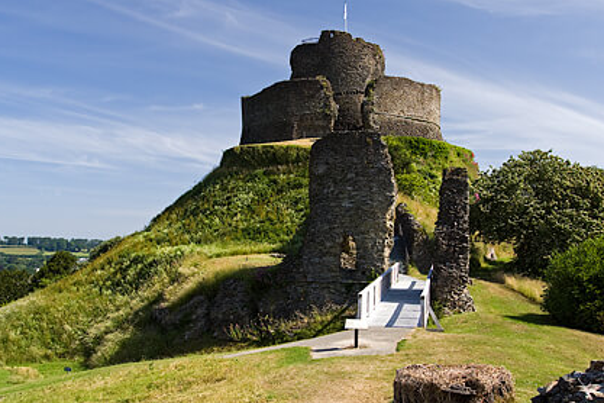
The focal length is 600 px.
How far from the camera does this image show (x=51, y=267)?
58.0m

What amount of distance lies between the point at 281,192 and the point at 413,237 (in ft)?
32.7

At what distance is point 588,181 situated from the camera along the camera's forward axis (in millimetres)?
30168

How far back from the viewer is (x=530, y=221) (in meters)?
28.0

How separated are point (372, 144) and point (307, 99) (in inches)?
848

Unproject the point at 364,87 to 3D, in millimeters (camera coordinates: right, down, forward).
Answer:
(4299, -7808, 41718)

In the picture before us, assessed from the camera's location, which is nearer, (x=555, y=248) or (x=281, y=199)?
(x=555, y=248)

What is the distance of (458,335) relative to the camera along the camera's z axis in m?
14.0

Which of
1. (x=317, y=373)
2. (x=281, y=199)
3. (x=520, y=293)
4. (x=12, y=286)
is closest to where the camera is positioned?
(x=317, y=373)

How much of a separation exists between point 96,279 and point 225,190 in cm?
1050

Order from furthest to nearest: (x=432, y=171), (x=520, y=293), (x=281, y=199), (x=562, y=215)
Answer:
(x=432, y=171)
(x=281, y=199)
(x=562, y=215)
(x=520, y=293)

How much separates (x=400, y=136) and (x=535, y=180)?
44.8 feet

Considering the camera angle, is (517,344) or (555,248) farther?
(555,248)

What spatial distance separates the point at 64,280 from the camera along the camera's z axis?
30911mm

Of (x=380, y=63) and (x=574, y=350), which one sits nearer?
(x=574, y=350)

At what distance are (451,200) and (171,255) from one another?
14540 millimetres

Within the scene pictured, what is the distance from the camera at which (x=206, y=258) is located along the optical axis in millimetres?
27069

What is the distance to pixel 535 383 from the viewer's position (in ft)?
32.3

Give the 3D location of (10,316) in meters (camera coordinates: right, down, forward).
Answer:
(-12.61, 4.99, 25.72)

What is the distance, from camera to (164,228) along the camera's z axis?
3548 centimetres

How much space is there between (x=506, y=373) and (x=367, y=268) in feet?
37.1

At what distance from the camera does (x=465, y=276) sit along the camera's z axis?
19.0 metres

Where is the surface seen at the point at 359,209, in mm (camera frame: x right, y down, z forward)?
(1885, 267, 19427)
